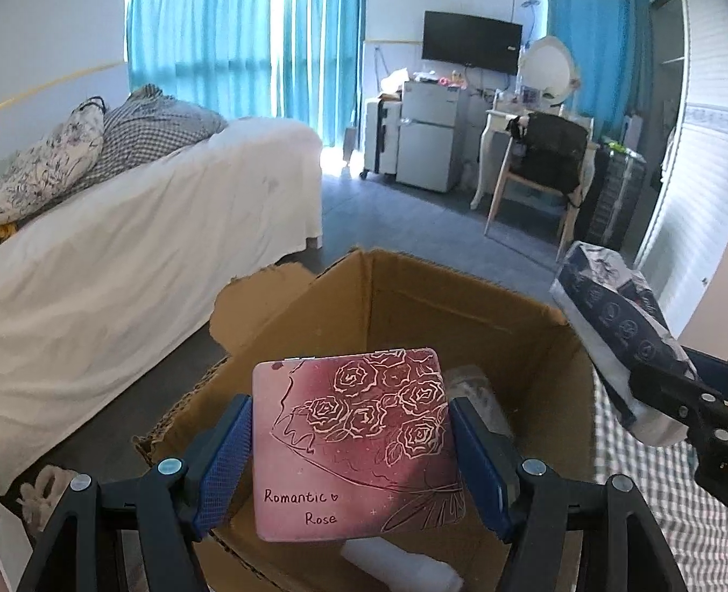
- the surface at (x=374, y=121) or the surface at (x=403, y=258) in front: the surface at (x=403, y=258)
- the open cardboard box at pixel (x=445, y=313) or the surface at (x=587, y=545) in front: the surface at (x=587, y=545)
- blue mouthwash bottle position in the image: not in frame
